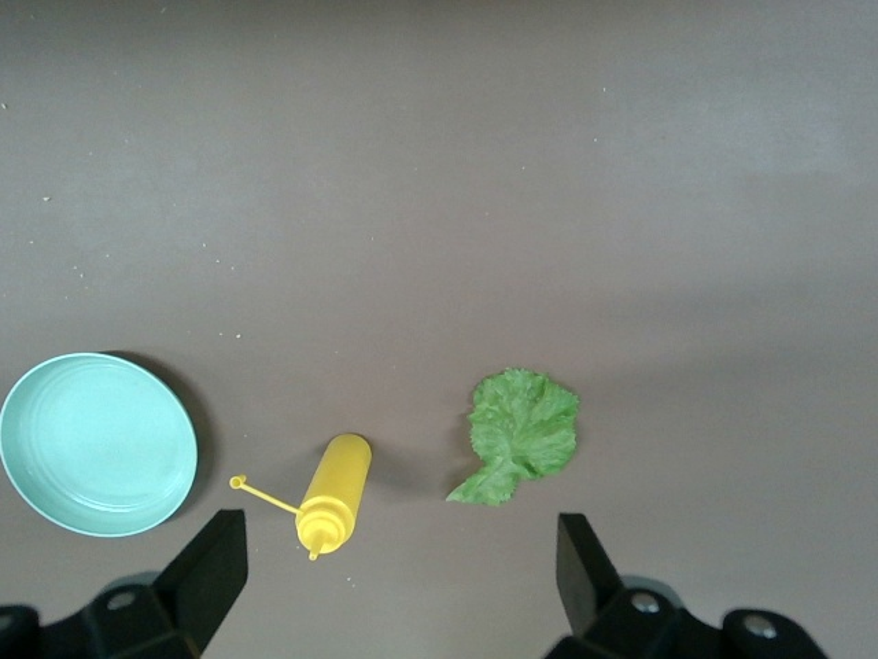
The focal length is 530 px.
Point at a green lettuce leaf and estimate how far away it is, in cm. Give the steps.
Location: (524, 433)
Edge pixels: (504, 501), (536, 372)
Size in pixels = √((536 - 504)² + (501 - 372)²) = 133 px
True size ≈ 14.4 cm
Depth = focal length · true size / size in pixels = 530 · 14.4 / 133 = 57.4 cm
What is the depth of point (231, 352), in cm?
54.1
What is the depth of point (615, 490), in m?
0.570
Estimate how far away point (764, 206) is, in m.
0.514
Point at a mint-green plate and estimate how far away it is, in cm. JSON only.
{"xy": [98, 444], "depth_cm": 55.3}
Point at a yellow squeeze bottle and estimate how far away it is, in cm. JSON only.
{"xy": [334, 490], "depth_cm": 43.6}
